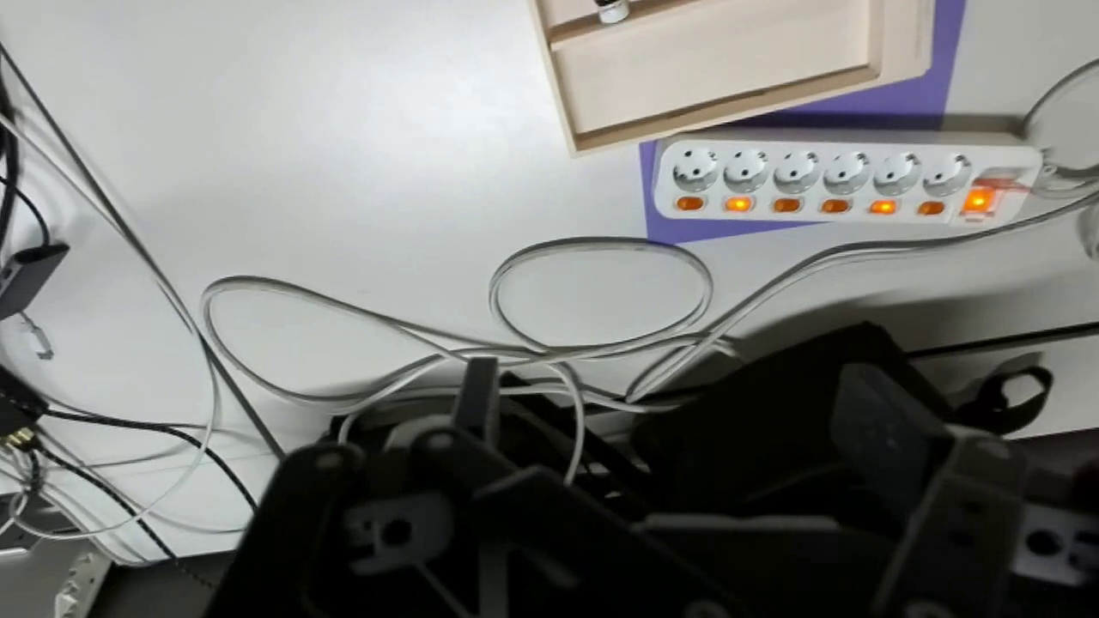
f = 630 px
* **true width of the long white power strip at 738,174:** 8 cm
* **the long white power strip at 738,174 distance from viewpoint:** 54 cm
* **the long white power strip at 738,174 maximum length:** 32 cm
